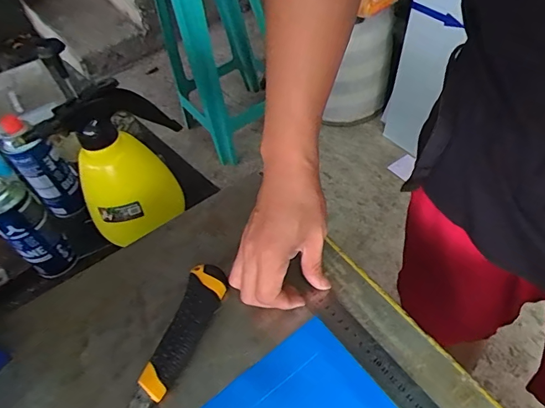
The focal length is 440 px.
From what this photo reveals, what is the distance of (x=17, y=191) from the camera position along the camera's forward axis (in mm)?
645

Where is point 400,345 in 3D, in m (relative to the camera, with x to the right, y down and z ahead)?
(0.117, 0.130, 0.395)

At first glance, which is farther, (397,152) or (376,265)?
(397,152)

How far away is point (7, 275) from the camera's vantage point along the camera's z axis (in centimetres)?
72.4

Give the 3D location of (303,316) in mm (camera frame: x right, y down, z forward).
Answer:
(32, 116, 449)

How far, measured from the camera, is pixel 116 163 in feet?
2.082

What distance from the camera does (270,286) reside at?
1.319ft

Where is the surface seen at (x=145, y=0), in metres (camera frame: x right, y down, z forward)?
(-0.663, -1.076, 2.375)

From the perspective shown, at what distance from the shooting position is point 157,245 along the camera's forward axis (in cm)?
51.9

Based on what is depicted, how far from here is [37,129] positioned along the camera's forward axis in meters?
0.572

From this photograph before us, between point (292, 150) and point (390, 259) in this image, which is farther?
point (390, 259)

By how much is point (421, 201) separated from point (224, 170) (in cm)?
116.5

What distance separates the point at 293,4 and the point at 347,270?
0.870 feet

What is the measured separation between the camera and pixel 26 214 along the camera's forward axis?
652 millimetres

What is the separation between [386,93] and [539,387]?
4.348ft

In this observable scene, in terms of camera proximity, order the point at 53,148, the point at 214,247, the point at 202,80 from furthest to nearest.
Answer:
the point at 202,80 > the point at 53,148 > the point at 214,247

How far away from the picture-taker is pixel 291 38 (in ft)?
1.250

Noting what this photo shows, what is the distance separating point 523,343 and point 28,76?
4.358 ft

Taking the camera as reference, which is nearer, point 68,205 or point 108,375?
point 108,375

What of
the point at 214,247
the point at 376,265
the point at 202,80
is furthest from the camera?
the point at 202,80

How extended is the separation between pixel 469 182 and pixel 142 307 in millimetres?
364

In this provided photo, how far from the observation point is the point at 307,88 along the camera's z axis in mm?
396

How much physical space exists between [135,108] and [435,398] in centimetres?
51.8
